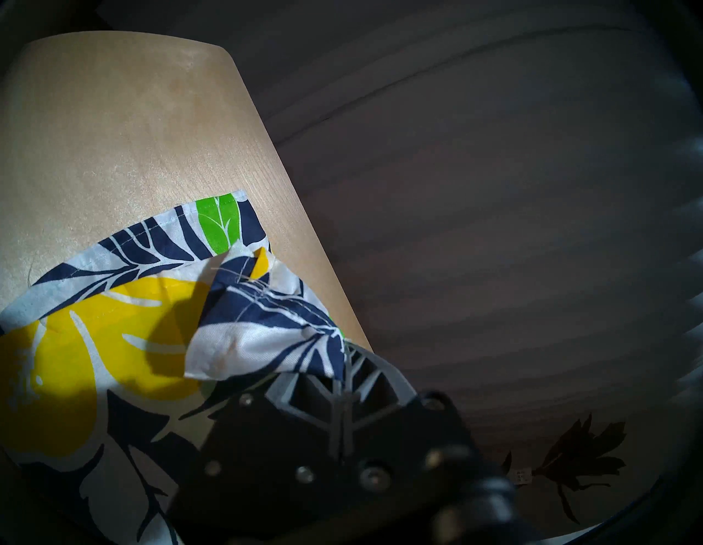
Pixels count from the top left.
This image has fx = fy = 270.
* **farther from camera (the spot at pixel (237,89) vs the spot at pixel (561,414)):** The spot at pixel (561,414).
* **which nearer the spot at pixel (290,325) or the spot at pixel (299,169):** The spot at pixel (290,325).
* **depth at the spot at pixel (435,455):** 5.5 centimeters.
* **distance the spot at pixel (290,325) to the spot at pixel (483,372):** 121.9 centimeters.
* **more remote of the spot at pixel (327,42) and the spot at pixel (483,372):** The spot at pixel (483,372).
* **the spot at pixel (299,169)–the spot at pixel (327,42) distance:** 37.7 centimeters.
